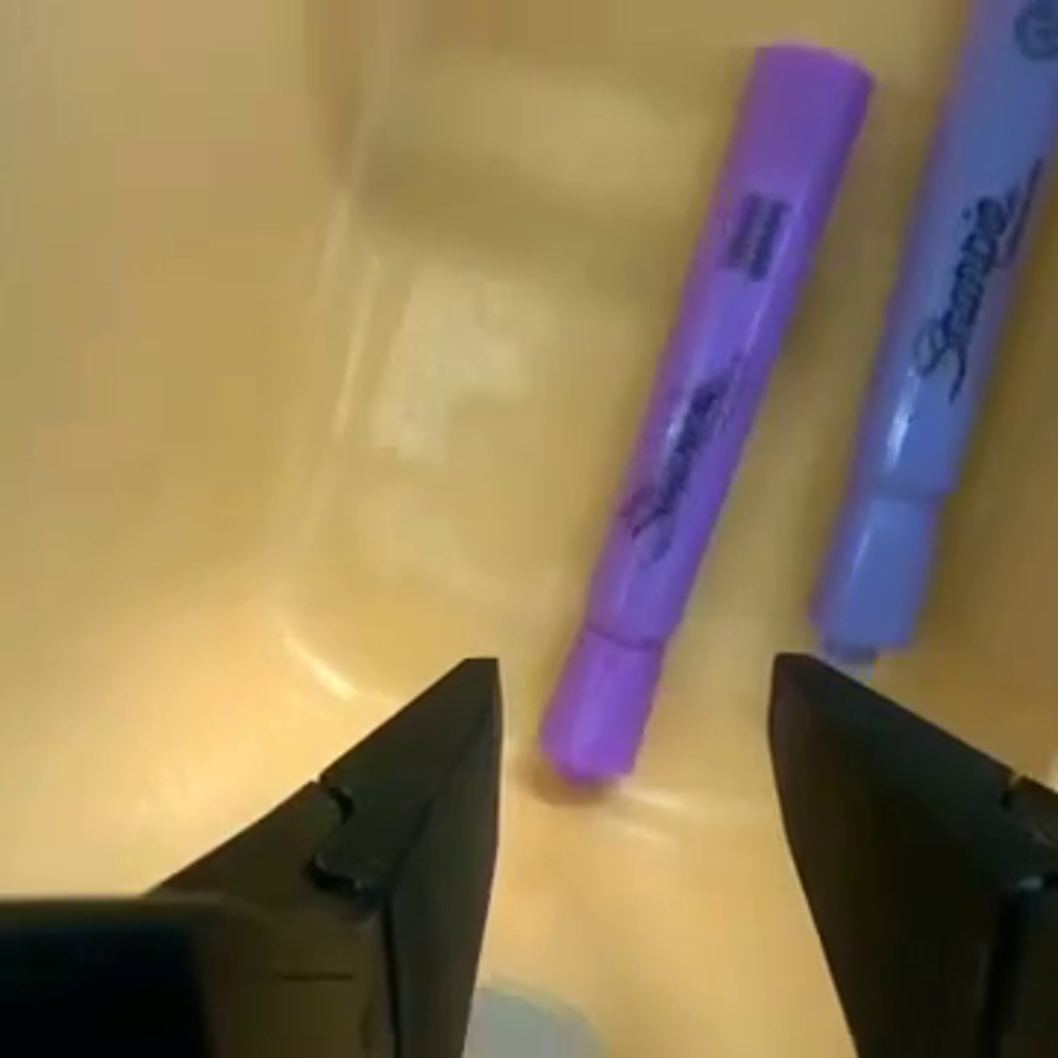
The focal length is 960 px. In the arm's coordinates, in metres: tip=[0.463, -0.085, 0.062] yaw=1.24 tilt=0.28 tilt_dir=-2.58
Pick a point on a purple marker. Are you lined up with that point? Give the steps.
Purple marker: pixel (700, 418)
Going straight down, the gripper lands at: (675, 590)
Gap right in the image: about 0.003 m
Gap up in the image: about 0.028 m
Image right, in the arm's axes = (cos(yaw), sin(yaw)) = (cos(1.24), sin(1.24)) = (0.325, 0.946)
Image up, in the arm's axes = (-sin(yaw), cos(yaw)) = (-0.946, 0.325)
Move = gap right * image right + gap up * image up = 0.003 * (0.325, 0.946) + 0.028 * (-0.946, 0.325) = (-0.026, 0.012) m
Goal = tip + move = (0.463, -0.085) + (-0.026, 0.012) = (0.437, -0.073) m
Distance to move = sqrt((-0.026)^2 + 0.012^2) = 0.029 m
Lined up (within 0.02 m)? 0.029 >= 0.02, so no
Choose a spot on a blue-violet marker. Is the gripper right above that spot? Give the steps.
Blue-violet marker: pixel (959, 324)
Going straight down, the gripper lands at: (675, 590)
Gap right in the image: about 0.040 m
Gap up in the image: about 0.043 m
Image right, in the arm's axes = (cos(yaw), sin(yaw)) = (cos(1.24), sin(1.24)) = (0.325, 0.946)
Image up, in the arm's axes = (-sin(yaw), cos(yaw)) = (-0.946, 0.325)
Move = gap right * image right + gap up * image up = 0.040 * (0.325, 0.946) + 0.043 * (-0.946, 0.325) = (-0.028, 0.052) m
Goal = tip + move = (0.463, -0.085) + (-0.028, 0.052) = (0.435, -0.033) m
Distance to move = sqrt((-0.028)^2 + 0.052^2) = 0.059 m
Lined up (within 0.02 m)? 0.059 >= 0.02, so no
